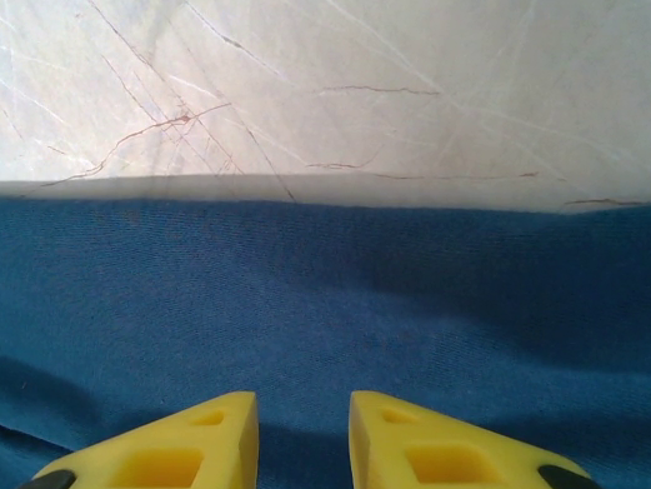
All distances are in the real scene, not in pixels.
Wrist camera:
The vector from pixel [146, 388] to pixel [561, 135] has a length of 14.3cm.
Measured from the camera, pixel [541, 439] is 11.4cm away.
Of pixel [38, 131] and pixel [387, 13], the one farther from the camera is pixel [38, 131].
